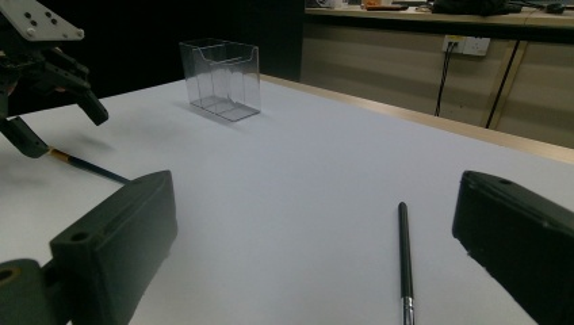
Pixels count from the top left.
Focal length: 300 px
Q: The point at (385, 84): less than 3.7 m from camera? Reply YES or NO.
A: YES
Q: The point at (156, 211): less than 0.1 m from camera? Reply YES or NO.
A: YES
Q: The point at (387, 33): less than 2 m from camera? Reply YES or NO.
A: YES
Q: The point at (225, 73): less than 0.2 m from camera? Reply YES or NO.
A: NO
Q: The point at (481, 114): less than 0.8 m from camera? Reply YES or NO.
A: NO
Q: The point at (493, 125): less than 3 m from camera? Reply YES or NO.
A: YES
